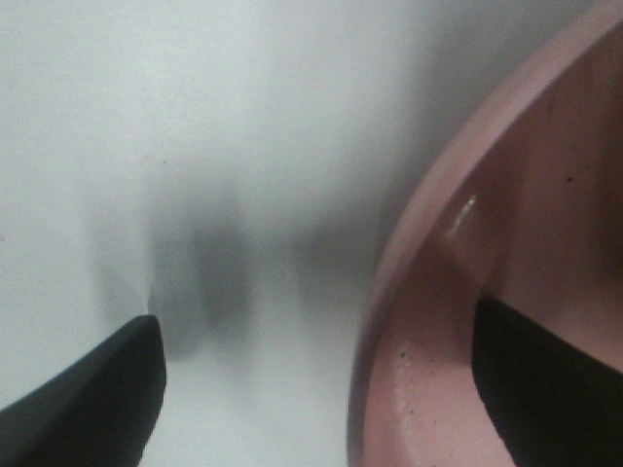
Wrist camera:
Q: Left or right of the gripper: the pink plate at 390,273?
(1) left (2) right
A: (2) right
